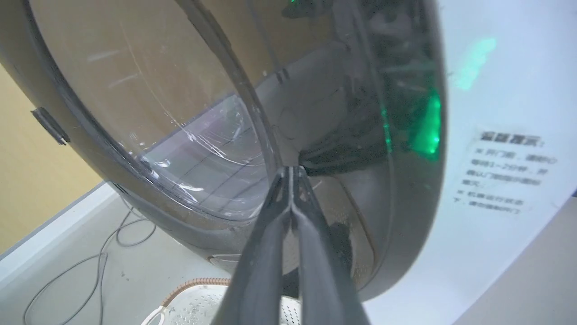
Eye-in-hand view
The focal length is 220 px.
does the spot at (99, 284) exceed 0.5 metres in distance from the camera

yes

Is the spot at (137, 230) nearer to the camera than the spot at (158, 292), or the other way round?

The spot at (158, 292) is nearer.

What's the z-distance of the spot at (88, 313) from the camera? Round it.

Roughly 0.57 metres from the viewpoint.

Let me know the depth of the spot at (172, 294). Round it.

0.41 metres.

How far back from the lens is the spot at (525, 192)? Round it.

About 0.09 metres from the camera.

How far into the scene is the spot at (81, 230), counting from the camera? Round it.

0.82 metres from the camera.

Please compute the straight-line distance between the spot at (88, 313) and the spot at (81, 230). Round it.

My estimate is 0.39 metres.

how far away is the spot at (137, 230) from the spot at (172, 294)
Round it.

Roughly 0.48 metres.

